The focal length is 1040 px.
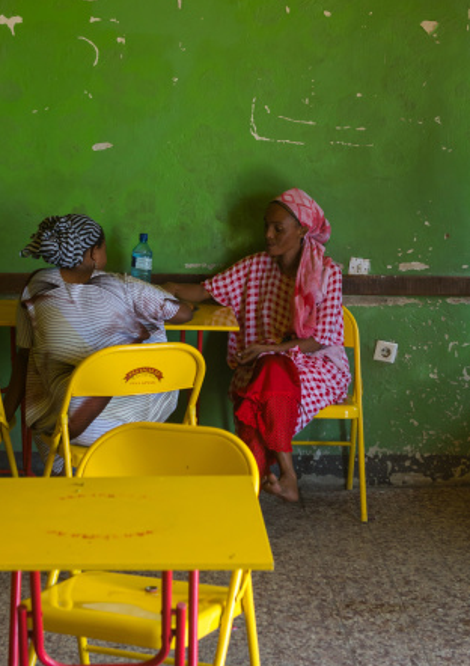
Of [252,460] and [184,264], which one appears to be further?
[184,264]

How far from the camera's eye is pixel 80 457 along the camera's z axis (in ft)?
11.8

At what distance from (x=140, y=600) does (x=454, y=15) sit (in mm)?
3149

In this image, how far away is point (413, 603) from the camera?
347cm

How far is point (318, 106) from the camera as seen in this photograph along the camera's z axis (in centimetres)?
455

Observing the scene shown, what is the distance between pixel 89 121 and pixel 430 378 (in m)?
1.89

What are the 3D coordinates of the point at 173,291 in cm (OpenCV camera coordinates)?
(-26, -18, 449)

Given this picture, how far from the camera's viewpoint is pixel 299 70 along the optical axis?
452 centimetres

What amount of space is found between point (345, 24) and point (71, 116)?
1.22m

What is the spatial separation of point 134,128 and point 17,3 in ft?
2.28

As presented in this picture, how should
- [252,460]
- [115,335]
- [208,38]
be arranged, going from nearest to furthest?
1. [252,460]
2. [115,335]
3. [208,38]

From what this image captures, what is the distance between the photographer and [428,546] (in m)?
4.00

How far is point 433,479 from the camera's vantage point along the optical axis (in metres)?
4.80

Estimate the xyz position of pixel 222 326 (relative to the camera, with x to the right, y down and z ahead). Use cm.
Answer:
(-5, -3, 417)

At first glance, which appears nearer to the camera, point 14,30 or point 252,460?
point 252,460

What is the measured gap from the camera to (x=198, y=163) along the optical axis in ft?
14.9

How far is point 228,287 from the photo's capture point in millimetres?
4545

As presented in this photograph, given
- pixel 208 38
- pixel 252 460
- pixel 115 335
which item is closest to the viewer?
pixel 252 460

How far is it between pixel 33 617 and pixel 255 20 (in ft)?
10.2

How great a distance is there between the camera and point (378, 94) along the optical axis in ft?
15.0

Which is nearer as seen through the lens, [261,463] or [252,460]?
[252,460]

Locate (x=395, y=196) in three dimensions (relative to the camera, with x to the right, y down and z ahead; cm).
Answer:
(70, -59, 464)

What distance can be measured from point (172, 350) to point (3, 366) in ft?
4.94
